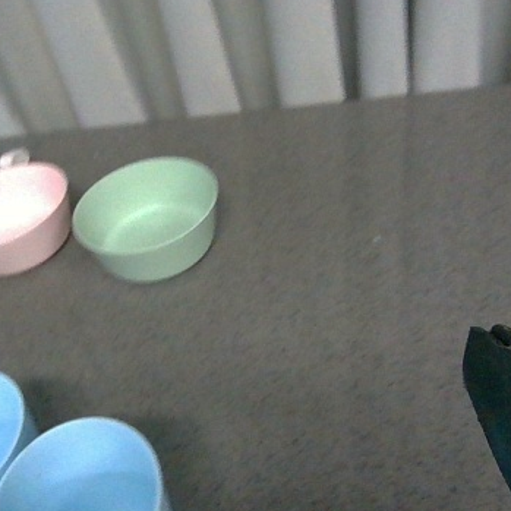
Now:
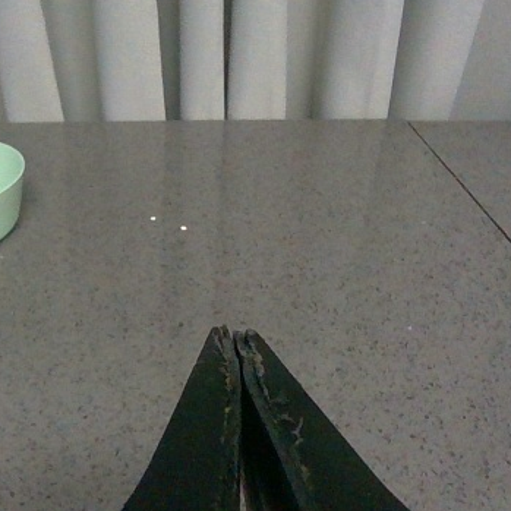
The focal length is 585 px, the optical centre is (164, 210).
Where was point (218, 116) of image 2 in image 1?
[402, 89]
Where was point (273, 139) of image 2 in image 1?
[466, 117]
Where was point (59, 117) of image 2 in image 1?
[236, 107]
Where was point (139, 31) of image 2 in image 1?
[314, 17]
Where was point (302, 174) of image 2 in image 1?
[503, 162]
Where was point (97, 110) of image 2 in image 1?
[272, 92]
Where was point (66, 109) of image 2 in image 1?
[242, 97]
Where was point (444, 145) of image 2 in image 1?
out of view
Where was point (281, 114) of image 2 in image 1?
[475, 80]
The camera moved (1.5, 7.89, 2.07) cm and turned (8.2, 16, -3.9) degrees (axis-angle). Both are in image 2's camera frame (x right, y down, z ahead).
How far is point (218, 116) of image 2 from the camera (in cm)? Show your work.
Same point in image 1: (402, 89)
Lens distortion: small
With the camera's turn undone = (402, 89) rotated by (-8.2, -16, 3.9) degrees = (229, 190)
Parallax in y = 190 - 116 = 74 px
Pixels from centre = 190 - 210 = -20 px
Depth = (focal length * move down - pixels from centre * move ahead) / parallax = (585 * 7.89 - (-20) * 2.07) / 74 = (4615.65 - (-41.4)) / 74 = 4657.05 / 74 = 62.9 cm
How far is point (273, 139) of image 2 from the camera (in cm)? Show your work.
Same point in image 1: (466, 117)
Lens distortion: small
With the camera's turn undone = (466, 117) rotated by (-8.2, -16, 3.9) degrees = (281, 220)
Parallax in y = 220 - 139 = 81 px
Pixels from centre = 220 - 210 = 10 px
Depth = (focal length * move down - pixels from centre * move ahead) / parallax = (585 * 7.89 - 10 * 2.07) / 81 = (4615.65 - 20.7) / 81 = 4594.95 / 81 = 56.7 cm
